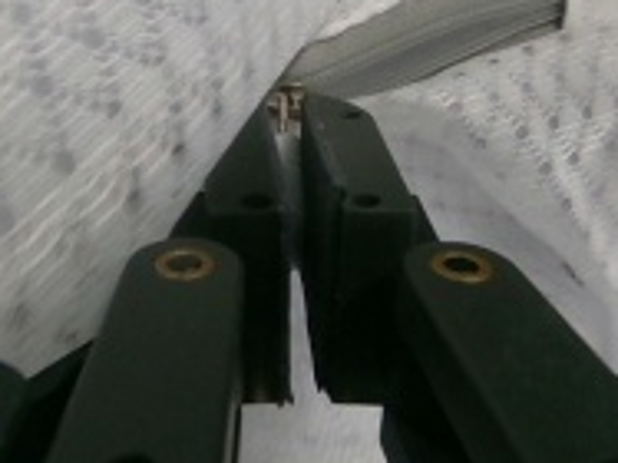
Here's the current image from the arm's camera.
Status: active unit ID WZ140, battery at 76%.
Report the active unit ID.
WZ140
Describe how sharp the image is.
Rather soft and blurry.
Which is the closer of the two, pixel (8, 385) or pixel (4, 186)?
pixel (8, 385)
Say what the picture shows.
A black two-fingered gripper is holding a small metallic piece at the end of a grey band, over white fabric with a pattern of small holes.
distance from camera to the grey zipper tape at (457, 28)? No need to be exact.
15 centimetres
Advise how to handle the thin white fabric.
Grip it gently, avoiding snags.
